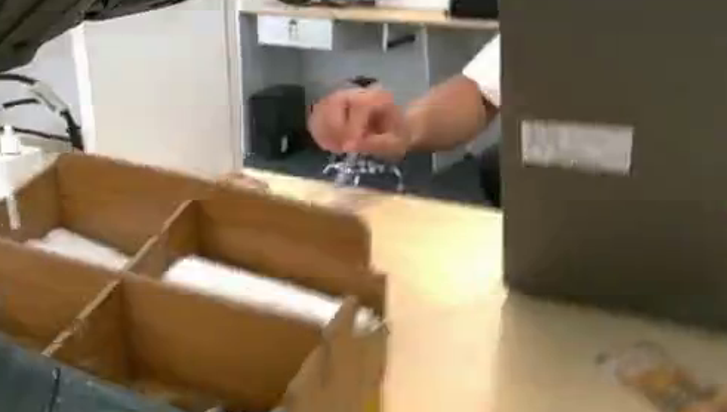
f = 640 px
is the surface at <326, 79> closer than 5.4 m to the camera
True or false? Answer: true
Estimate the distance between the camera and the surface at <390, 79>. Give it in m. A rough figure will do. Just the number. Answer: 2.9
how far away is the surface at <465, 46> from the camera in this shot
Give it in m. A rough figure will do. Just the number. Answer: 2.8
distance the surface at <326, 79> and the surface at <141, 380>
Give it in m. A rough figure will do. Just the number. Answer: 2.8
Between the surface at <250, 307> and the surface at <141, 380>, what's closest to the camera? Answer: surface at <250, 307>
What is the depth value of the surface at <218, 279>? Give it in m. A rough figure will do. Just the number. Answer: 0.3
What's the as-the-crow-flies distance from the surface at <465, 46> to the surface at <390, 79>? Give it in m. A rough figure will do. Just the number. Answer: 0.4
